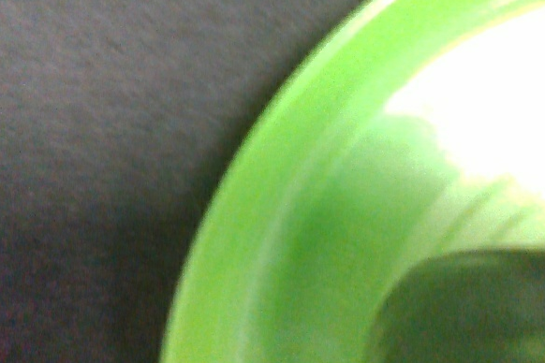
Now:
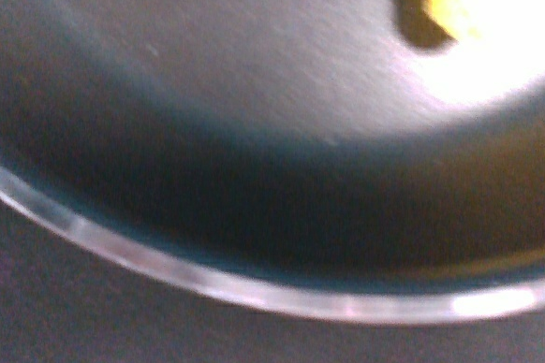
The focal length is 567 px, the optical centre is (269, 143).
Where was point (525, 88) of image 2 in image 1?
out of view
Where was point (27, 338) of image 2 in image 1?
out of view
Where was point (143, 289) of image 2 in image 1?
out of view
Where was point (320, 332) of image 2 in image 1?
out of view
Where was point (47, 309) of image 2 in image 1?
out of view
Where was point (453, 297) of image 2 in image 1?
out of view
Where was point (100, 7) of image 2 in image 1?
out of view
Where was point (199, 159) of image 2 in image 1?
out of view
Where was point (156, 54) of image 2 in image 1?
out of view
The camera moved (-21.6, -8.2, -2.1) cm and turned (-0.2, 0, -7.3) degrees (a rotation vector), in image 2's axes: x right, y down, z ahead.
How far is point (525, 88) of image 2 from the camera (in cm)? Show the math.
In image 1: out of view, so can't triangulate
Depth by eye: about 13.5 cm
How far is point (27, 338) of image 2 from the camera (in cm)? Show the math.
In image 1: out of view, so can't triangulate
Depth by eye: about 13.9 cm
